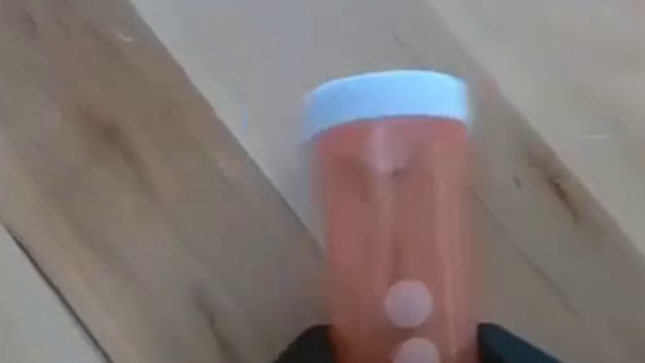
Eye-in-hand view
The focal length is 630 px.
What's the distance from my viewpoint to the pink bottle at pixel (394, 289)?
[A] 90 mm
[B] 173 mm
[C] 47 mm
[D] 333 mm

A

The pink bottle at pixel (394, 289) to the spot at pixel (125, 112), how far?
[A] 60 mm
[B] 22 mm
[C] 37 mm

A

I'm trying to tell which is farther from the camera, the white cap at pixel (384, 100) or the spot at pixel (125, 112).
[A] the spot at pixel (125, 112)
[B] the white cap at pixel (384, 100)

A

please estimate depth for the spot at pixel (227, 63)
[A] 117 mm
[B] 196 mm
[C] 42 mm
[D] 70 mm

A

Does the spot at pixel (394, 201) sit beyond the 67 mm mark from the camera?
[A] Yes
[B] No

A

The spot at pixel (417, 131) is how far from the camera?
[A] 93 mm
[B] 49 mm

A

